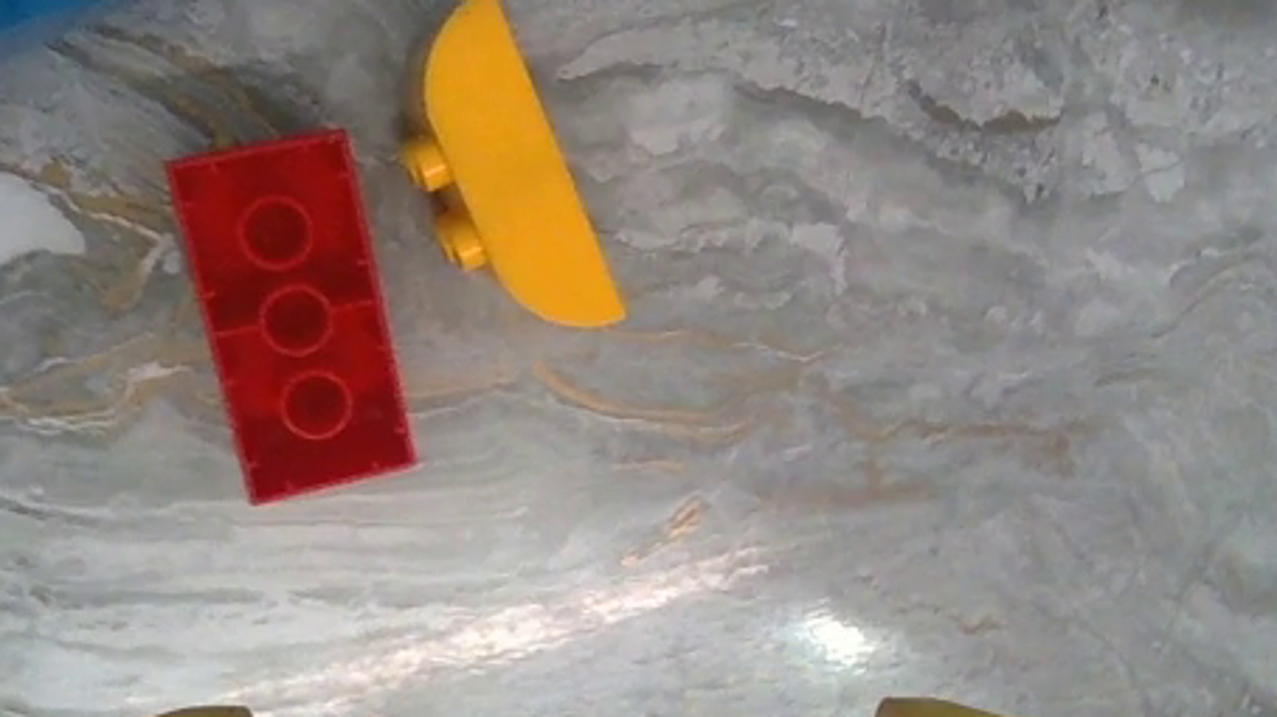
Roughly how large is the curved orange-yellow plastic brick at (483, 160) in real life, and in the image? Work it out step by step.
Physical size ≈ 5.3 cm
Opposite edges: (435, 41), (549, 319)
Apparent size = √((549 - 435)² + (319 - 41)²) = 300 px
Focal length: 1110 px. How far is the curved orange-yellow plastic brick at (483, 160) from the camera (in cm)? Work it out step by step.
Depth = focal length · physical size / apparent size = 1110 · 5.3 / 300 = 19.6 cm
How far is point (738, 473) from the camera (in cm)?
25.2
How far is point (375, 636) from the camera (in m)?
0.238
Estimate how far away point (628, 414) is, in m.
0.243
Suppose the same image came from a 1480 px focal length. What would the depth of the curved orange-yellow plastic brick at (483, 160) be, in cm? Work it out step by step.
Depth = focal length · physical size / apparent size = 1480 · 5.3 / 300 = 26.1 cm
